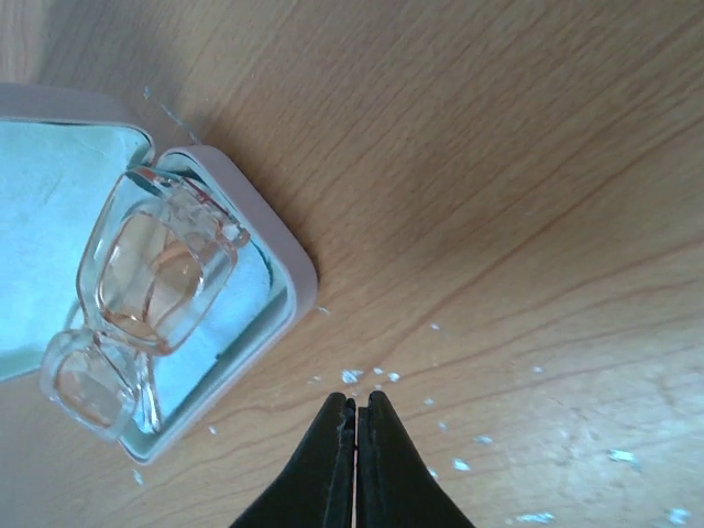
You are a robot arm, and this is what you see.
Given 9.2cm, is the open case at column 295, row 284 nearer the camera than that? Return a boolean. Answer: false
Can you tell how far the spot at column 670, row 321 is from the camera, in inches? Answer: The camera is 3.6in from the spot at column 670, row 321.
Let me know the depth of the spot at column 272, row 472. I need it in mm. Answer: Somewhere near 183mm.
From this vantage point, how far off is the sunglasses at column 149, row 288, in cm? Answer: Roughly 14.7cm from the viewpoint.
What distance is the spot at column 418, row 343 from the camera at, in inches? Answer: Its depth is about 5.0in.
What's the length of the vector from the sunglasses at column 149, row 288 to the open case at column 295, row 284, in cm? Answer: ~5.8cm
